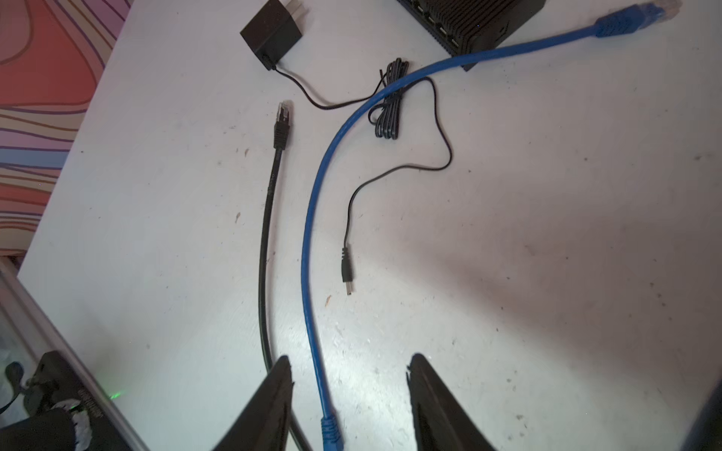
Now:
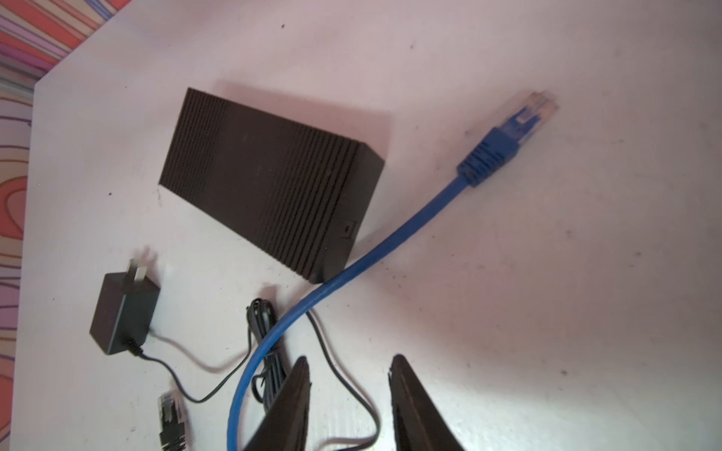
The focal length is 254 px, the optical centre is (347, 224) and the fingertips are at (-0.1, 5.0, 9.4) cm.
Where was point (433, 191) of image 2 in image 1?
[572, 28]
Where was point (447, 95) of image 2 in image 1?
out of view
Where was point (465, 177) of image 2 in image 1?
[600, 26]
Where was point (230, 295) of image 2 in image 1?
[368, 59]
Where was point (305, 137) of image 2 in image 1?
out of view
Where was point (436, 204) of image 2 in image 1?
[569, 36]
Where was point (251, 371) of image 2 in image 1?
[374, 101]
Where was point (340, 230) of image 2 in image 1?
[498, 26]
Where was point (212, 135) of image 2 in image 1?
out of view
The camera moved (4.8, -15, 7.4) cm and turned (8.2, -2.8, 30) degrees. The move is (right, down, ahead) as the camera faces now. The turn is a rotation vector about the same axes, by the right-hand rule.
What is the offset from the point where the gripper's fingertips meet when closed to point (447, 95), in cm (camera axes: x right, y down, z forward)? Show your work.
Same point in image 1: out of view, so can't triangulate
Depth ≈ 12.5 cm
Right of the camera ≈ 5.0 cm
Down from the camera ≈ -6.0 cm
Offset = (right, down, depth) - fingertips = (5.0, -6.0, 12.5) - (-0.1, 5.0, 9.4) = (5.1, -11.0, 3.1) cm
Is that point where the fingertips would close? no
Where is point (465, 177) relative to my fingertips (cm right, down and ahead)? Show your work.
Same point in image 1: (600, 26)
Lens distortion: small
Corrected for the turn = (600, 26) rotated by (-8.2, 2.8, -30) degrees = (477, -18)
Parallax in y = -18 - 177 = -195 px
Pixels from centre = -18 - 224 = -242 px
Depth = (focal length · move down - pixels from centre · move ahead) / parallax = (254 · (-15) - (-242) · 7.4) / (-195) = (-3810 - (-1790.8)) / (-195) = -2019.2 / (-195) = 10.4 cm
Right of the camera = (x - centre x) · depth / focal length = (465 - 347) · 10.4 / 254 = 4.8 cm
Down from the camera = (y - centre y) · depth / focal length = (177 - 224) · 10.4 / 254 = -1.9 cm
Offset = (right, down, depth) - fingertips = (4.8, -1.9, 10.4) - (-0.1, 5.0, 9.4) = (4.9, -6.9, 1.0) cm
Is that point where the fingertips would close? no
